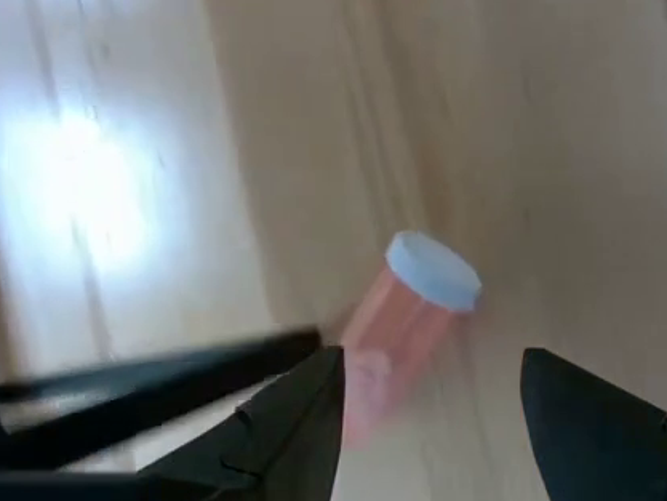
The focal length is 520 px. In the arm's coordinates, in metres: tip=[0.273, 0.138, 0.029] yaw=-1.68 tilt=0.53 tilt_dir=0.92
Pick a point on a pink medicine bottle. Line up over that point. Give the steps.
Pink medicine bottle: at (400, 325)
Where the gripper would land: (495, 340)
Offset right in the picture ~ -0.027 m
Offset up in the picture ~ 0.003 m
Picture right, in the arm's axes = (cos(yaw), sin(yaw)) = (cos(-1.68), sin(-1.68)) = (-0.109, -0.994)
Picture up, in the arm's axes = (-sin(yaw), cos(yaw)) = (0.994, -0.109)
Move = offset right * picture right + offset up * picture up = -0.027 * (-0.109, -0.994) + 0.003 * (0.994, -0.109) = (0.006, 0.027) m
Target = tip + move = (0.273, 0.138) + (0.006, 0.027) = (0.279, 0.165) m
Distance to move = sqrt(0.006**2 + 0.027**2) = 0.028 m
Lined up to begin with (within 0.02 m)? 0.028 >= 0.02, so no
